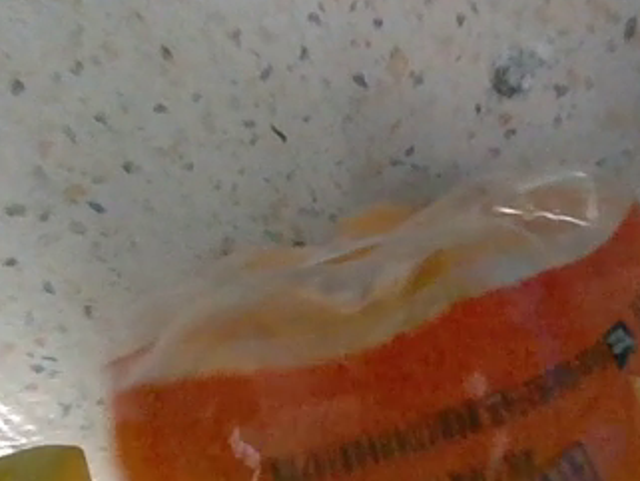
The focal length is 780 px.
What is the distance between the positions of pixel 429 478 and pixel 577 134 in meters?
0.07

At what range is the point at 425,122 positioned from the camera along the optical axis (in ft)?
0.40

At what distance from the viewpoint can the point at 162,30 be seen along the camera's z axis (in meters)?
0.12

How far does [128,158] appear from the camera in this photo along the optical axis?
123mm

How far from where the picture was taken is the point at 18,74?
0.12m

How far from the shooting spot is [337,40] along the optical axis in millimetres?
120

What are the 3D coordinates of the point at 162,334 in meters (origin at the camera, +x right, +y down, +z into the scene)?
(-0.024, 0.014, 0.125)

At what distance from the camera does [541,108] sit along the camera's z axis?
0.395 ft

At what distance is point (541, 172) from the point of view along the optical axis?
12.1cm

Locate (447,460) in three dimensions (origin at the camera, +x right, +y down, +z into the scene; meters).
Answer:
(0.013, 0.022, 0.078)

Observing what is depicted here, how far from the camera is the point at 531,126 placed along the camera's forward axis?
121 mm

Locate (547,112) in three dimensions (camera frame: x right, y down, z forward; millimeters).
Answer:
(36, -20, 120)

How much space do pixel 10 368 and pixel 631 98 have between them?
0.350 feet

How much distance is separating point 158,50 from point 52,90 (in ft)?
0.06

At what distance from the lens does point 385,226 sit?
0.12 meters

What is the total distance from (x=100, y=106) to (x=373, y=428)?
0.07 meters

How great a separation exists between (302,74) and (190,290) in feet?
0.12
